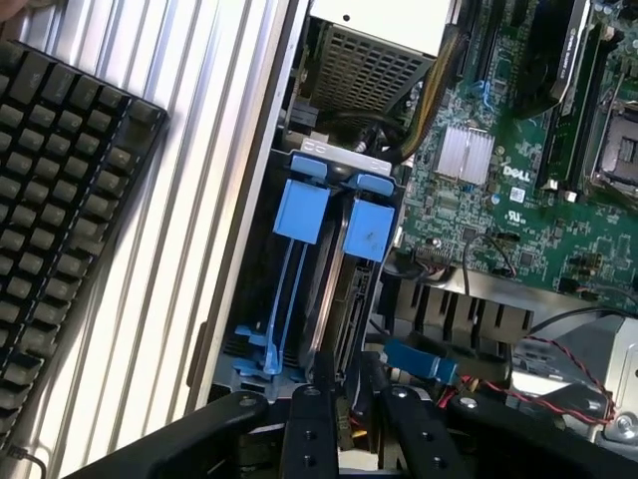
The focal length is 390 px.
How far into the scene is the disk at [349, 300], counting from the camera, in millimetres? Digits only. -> 193
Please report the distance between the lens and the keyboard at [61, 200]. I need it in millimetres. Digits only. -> 288
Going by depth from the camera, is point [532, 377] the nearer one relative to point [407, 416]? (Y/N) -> N
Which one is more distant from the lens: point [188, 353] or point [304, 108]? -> point [188, 353]
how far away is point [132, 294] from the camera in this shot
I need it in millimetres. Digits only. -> 330
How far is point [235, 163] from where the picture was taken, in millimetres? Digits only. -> 339
